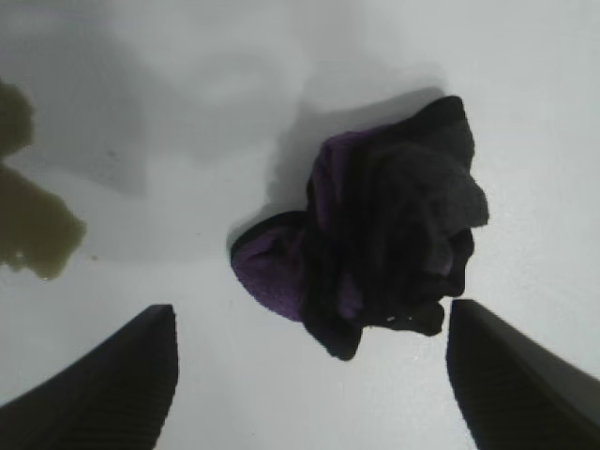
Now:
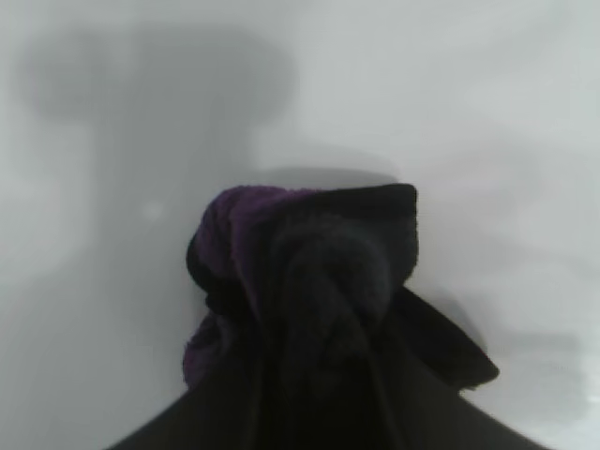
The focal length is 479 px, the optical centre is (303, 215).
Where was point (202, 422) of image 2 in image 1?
on the gripper
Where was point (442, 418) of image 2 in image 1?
on the gripper
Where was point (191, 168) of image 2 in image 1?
out of view
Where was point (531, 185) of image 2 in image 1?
out of view
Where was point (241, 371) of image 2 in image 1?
on the gripper
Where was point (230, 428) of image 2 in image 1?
on the gripper
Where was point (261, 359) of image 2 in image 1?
on the gripper
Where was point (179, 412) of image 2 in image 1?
on the gripper
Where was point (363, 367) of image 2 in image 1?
on the gripper
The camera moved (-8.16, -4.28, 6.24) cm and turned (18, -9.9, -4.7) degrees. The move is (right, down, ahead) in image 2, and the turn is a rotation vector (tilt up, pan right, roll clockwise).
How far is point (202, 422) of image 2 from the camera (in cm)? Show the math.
Same point in image 1: it moves with the camera, so can't triangulate
Estimated depth ≈ 7.0 cm
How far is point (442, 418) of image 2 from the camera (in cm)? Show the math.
Same point in image 1: it moves with the camera, so can't triangulate
Estimated depth ≈ 7.0 cm
